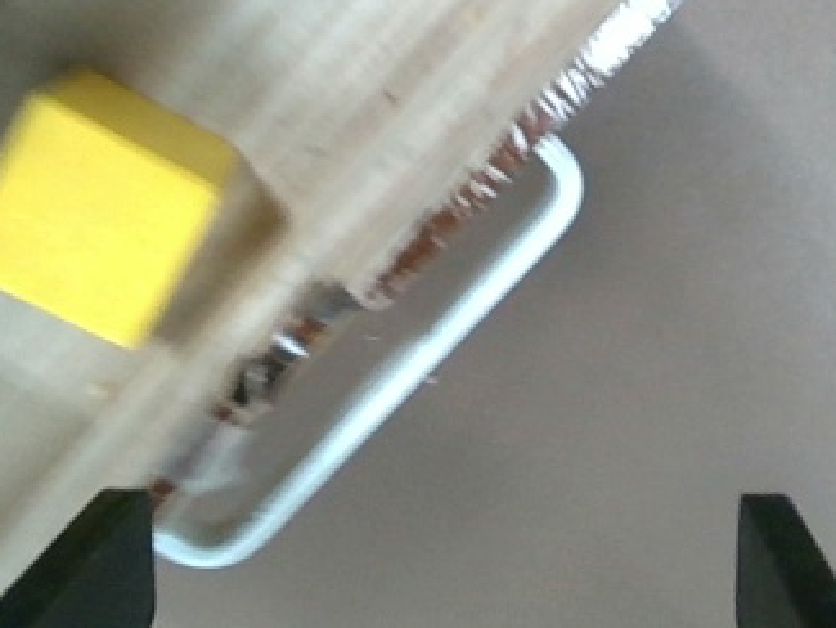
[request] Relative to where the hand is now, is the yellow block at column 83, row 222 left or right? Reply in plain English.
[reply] To reach the yellow block at column 83, row 222, the hand has to go left.
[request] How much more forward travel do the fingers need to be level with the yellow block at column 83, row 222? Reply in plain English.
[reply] In the pointing direction, the distance still to close between the jaws and the yellow block at column 83, row 222 is 8.5 cm.
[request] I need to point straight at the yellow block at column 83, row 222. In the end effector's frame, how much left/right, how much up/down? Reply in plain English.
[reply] The sideways and vertical offset from the gripper's axis to the yellow block at column 83, row 222 is 9.5 cm left and 4.1 cm up.
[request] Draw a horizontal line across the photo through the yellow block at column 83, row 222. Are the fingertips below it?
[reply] Yes.
